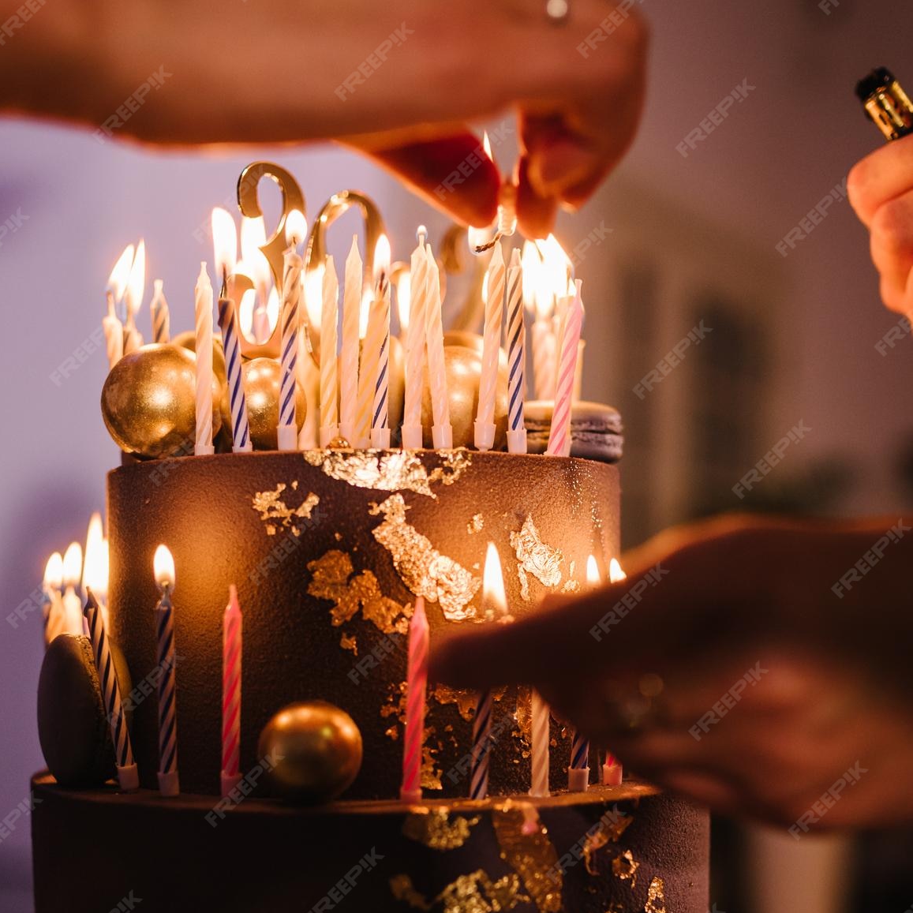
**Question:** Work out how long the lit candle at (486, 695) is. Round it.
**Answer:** 0.07m

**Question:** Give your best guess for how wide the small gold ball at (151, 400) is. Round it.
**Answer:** 0.03m

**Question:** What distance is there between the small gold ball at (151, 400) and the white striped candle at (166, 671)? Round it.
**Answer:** 0.08m

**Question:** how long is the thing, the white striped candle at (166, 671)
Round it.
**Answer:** 0.07m

